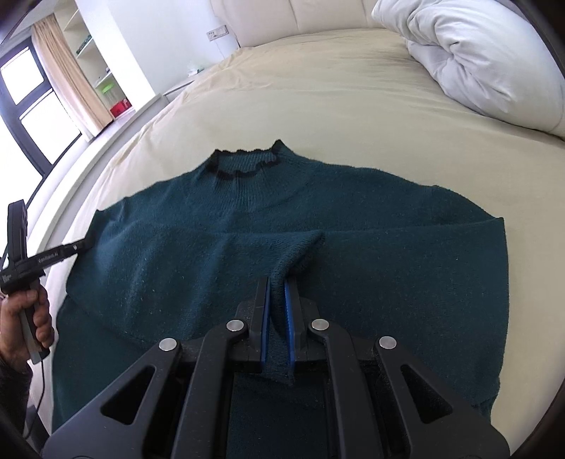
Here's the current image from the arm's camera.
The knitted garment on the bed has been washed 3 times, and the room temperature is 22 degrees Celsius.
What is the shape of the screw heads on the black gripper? Round.
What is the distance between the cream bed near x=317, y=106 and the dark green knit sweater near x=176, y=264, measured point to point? about 10.7 inches
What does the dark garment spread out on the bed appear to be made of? The garment appears to be made of a knitted fabric.
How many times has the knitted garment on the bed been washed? The knitted garment has been washed 3 times.
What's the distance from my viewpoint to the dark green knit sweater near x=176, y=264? about 6.7 inches
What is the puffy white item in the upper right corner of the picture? It appears to be a folded white duvet.
